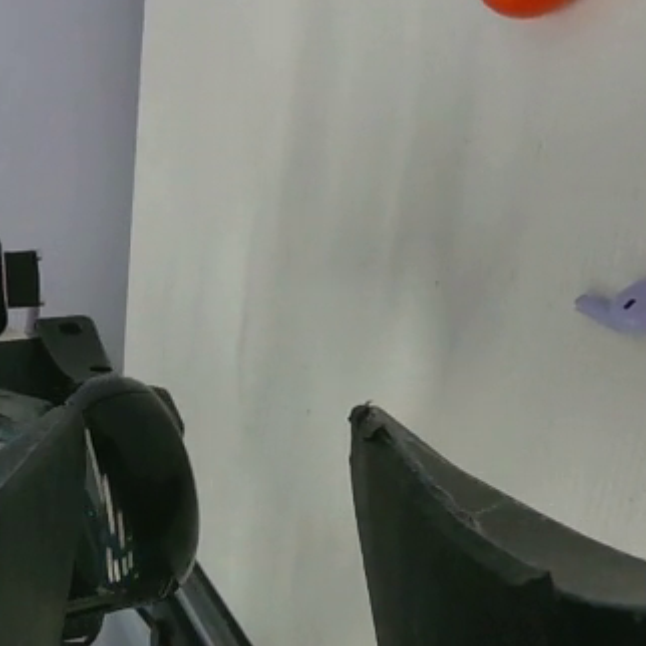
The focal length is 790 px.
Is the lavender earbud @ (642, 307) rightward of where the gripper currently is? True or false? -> true
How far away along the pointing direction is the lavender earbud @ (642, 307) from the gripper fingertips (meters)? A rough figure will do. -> 0.06 meters
